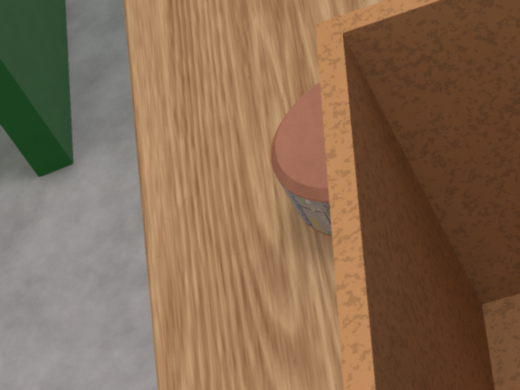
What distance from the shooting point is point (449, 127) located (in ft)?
2.332

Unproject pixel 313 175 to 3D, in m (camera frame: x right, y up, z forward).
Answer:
(0.024, 0.009, 0.834)

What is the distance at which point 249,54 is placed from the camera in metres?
0.966

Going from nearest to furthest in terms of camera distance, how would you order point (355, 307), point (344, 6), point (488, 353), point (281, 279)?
point (355, 307), point (488, 353), point (281, 279), point (344, 6)

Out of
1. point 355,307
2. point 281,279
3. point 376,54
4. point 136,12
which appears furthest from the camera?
point 136,12

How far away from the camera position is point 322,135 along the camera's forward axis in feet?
2.784

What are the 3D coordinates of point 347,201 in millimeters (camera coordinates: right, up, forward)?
(29, -2, 616)

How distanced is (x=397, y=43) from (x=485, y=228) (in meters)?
0.109

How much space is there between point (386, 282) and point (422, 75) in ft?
0.349

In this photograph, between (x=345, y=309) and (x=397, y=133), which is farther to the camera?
(x=397, y=133)

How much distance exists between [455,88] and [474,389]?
4.60 inches

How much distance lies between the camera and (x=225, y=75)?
0.963m

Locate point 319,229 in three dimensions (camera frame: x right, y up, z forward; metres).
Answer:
(0.028, -0.016, 0.850)

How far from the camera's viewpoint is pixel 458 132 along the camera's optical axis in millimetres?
713

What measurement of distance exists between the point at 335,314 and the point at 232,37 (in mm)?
217

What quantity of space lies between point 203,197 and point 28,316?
1.298 meters

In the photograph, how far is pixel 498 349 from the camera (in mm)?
766

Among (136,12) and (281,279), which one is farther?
(136,12)

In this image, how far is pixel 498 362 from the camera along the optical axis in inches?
29.99

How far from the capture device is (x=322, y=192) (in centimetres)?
82.5

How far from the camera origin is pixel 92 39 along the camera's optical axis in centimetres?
249.0

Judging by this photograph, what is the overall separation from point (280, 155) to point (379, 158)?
184 millimetres
